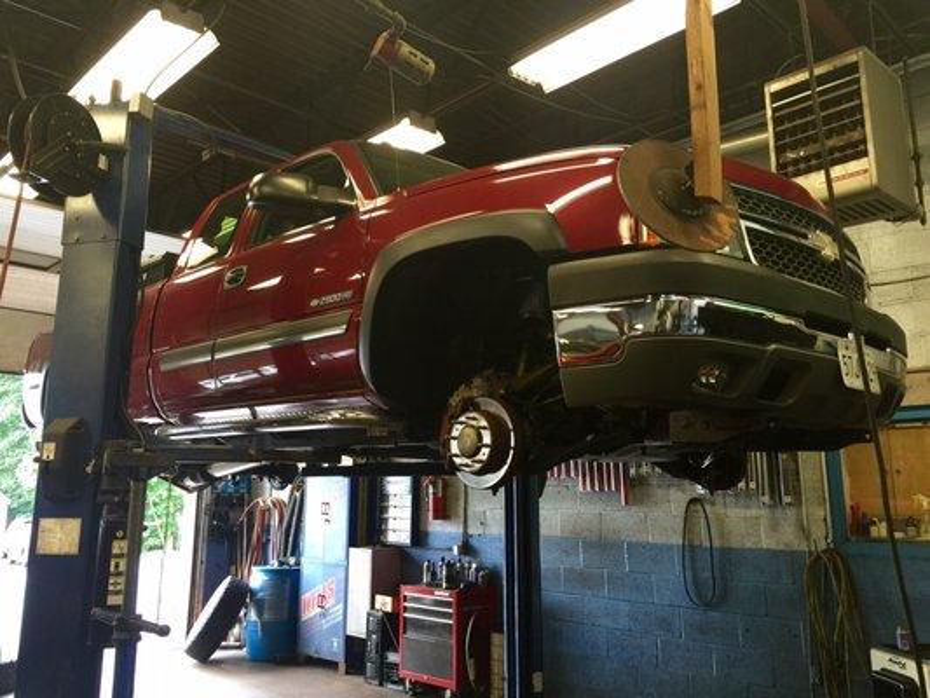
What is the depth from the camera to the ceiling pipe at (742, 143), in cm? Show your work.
Opposite edges: (723, 150), (767, 137)
True size parallel to the image plane: about 22.9 cm
Size in the image = sqrt((767 - 723)^2 + (150 - 137)^2) = 46 px
Focal length: about 740 px
Distance from the camera = focal length * true size / size in the image = 740 * 22.9 / 46 = 368.4 cm
